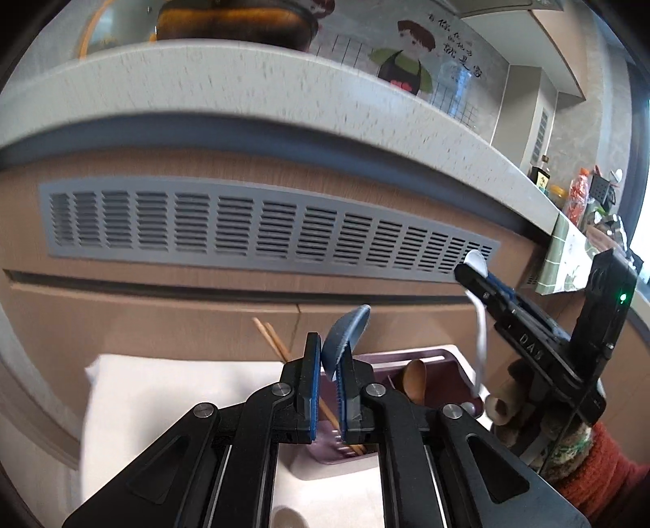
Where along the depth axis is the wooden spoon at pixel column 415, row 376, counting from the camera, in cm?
~21.7 centimeters.
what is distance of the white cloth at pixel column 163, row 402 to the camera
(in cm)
~20.9 centimeters.
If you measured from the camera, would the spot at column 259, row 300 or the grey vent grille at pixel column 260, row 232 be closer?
The grey vent grille at pixel column 260, row 232.
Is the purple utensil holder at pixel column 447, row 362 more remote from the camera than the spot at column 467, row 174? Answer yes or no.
Yes.
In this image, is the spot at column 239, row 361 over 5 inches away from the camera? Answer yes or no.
Yes.
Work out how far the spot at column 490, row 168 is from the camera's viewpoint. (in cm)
~21.0 centimeters.
